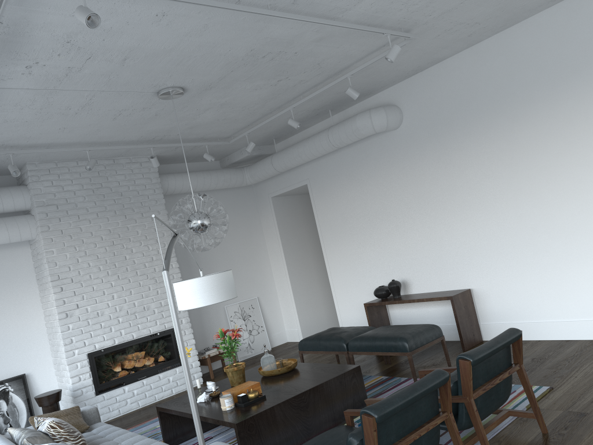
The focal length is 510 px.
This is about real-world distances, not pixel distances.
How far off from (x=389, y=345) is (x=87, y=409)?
285 centimetres

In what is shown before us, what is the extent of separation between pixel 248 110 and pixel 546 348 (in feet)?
13.5

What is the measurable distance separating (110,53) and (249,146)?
10.3 feet

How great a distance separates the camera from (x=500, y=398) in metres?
3.27

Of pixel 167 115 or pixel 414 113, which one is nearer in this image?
pixel 167 115

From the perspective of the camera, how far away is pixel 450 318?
6.25 metres

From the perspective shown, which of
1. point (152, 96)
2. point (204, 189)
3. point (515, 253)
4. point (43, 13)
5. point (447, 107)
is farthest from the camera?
point (204, 189)

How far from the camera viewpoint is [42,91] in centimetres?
420

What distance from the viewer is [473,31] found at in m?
5.11

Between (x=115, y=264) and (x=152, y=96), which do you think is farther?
(x=115, y=264)

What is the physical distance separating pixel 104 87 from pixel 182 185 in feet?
10.3

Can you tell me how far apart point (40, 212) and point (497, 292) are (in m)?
5.39

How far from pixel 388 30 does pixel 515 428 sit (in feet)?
10.7

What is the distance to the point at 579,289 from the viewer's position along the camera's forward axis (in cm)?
507

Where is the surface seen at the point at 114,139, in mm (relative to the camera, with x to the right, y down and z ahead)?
(-2125, -969, 5991)

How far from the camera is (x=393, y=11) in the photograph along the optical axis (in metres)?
4.21

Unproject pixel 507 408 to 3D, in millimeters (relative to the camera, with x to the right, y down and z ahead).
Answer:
(1564, 1379, 3815)

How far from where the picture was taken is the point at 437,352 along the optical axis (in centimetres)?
587

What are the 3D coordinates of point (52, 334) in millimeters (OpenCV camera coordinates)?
(-2990, 1372, 6290)

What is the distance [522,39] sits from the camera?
16.9 feet

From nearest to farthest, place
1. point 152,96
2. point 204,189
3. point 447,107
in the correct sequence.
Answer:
point 152,96
point 447,107
point 204,189

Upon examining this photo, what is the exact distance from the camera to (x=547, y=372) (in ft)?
14.5

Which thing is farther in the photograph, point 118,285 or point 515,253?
point 118,285
